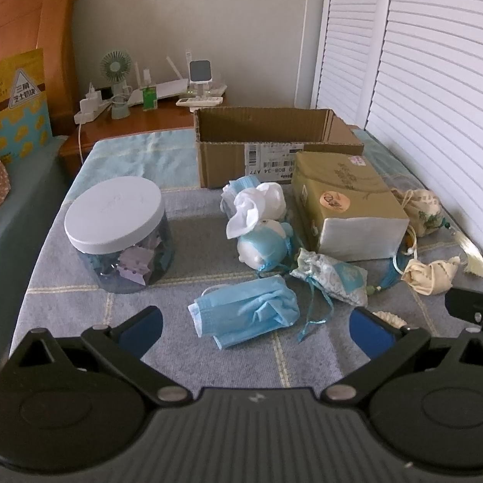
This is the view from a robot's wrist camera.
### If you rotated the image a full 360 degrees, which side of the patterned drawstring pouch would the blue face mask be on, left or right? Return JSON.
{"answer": "left"}

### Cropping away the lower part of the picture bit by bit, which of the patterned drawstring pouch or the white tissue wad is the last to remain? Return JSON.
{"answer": "the white tissue wad"}

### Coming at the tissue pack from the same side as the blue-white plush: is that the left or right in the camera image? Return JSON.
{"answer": "left"}

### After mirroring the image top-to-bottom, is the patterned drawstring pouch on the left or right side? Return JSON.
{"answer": "right"}

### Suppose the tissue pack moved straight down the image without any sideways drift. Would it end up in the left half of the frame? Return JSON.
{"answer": "no"}

